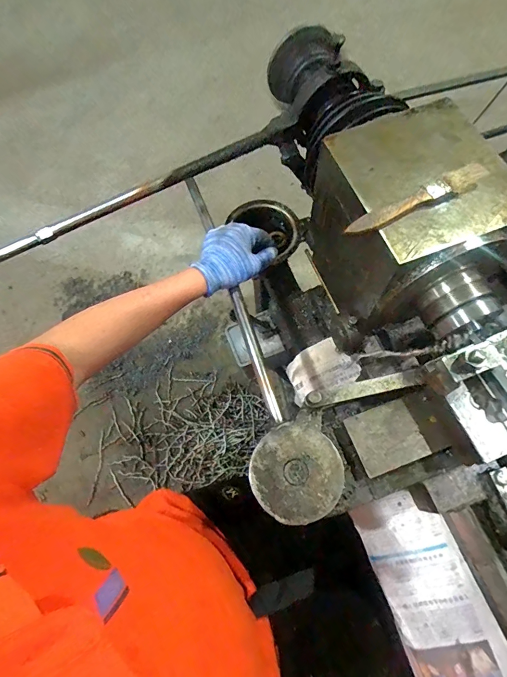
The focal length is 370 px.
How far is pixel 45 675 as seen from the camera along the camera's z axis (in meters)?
0.15

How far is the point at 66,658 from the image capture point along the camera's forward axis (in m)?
0.16

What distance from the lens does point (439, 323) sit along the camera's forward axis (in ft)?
1.27

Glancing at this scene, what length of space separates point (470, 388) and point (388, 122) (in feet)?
0.99

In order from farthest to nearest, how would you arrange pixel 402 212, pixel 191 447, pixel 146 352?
pixel 146 352 > pixel 191 447 > pixel 402 212

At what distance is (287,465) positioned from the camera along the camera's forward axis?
400 millimetres

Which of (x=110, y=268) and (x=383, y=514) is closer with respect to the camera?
(x=383, y=514)

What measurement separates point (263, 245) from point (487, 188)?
268 mm

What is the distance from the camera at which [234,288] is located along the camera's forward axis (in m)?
0.50

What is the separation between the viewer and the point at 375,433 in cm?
41.7

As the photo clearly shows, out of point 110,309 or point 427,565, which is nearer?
point 110,309

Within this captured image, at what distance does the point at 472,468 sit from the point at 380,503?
0.516 ft

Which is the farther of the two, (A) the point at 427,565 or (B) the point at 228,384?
(B) the point at 228,384

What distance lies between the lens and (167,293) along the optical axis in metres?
0.45

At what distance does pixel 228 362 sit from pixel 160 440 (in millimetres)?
365

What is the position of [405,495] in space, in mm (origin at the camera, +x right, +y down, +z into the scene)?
(212, 218, 512)

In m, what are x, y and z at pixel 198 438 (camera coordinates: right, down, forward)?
(-0.189, 0.348, 1.272)

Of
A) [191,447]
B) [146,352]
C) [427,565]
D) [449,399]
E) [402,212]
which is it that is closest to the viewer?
[402,212]

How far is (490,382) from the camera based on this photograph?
37.8 cm

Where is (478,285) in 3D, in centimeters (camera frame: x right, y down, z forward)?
(22.8, -5.3, 37.2)

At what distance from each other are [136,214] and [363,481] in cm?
141.2

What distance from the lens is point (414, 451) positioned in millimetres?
409

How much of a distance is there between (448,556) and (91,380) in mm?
1232
